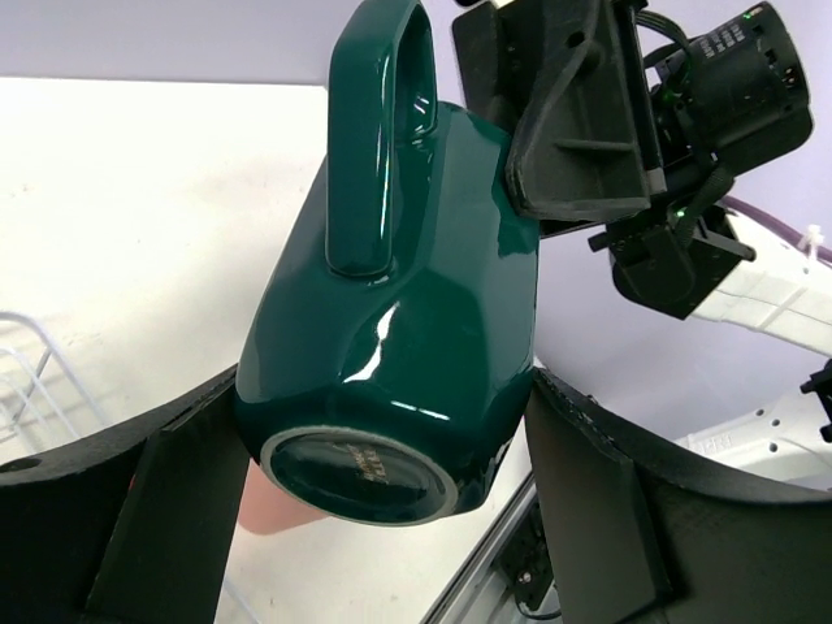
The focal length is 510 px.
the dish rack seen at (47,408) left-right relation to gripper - left
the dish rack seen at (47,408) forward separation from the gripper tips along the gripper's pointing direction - 11.0 centimeters
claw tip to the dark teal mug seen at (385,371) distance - 4.8 centimeters
